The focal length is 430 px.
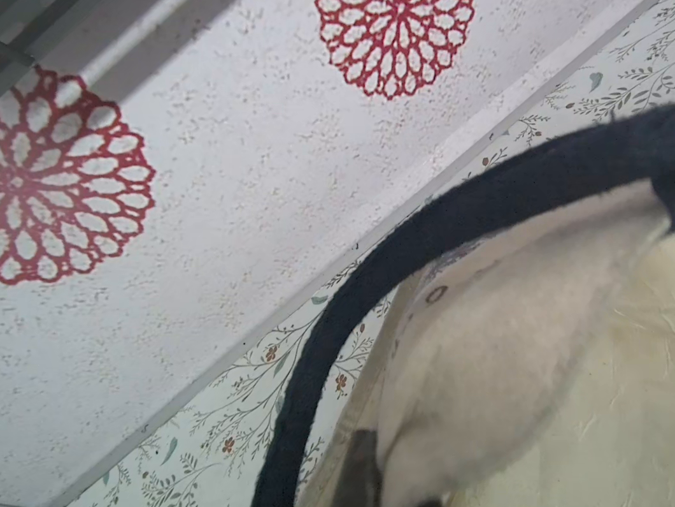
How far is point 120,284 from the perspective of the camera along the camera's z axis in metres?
0.50

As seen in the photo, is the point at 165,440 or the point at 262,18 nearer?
the point at 262,18

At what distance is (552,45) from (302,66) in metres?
0.29

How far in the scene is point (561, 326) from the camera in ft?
0.25

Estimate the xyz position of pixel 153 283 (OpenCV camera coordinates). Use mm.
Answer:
(-197, 27, 508)

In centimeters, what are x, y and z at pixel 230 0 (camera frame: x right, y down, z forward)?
(-8.8, -20.0, 35.6)

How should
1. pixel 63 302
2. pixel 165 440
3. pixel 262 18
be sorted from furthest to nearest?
pixel 165 440
pixel 63 302
pixel 262 18

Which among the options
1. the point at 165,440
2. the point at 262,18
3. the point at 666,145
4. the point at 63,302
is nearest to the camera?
the point at 666,145

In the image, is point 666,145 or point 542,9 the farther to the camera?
point 542,9

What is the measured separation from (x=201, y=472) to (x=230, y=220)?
24.9 cm

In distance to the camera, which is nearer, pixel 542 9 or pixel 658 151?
pixel 658 151

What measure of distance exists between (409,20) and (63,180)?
35.0 cm

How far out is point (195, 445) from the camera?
0.53 m

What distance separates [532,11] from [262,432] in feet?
1.66

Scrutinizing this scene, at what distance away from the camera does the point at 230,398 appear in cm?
52.6

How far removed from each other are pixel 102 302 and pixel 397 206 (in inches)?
13.25

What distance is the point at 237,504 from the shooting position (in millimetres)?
450

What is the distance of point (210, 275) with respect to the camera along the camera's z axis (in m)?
0.52

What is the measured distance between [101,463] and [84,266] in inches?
11.32

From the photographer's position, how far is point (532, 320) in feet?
0.26

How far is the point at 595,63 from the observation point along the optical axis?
0.42m

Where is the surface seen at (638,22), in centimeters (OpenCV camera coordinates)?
(33.5, -24.1, 41.4)

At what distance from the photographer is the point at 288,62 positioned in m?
0.40
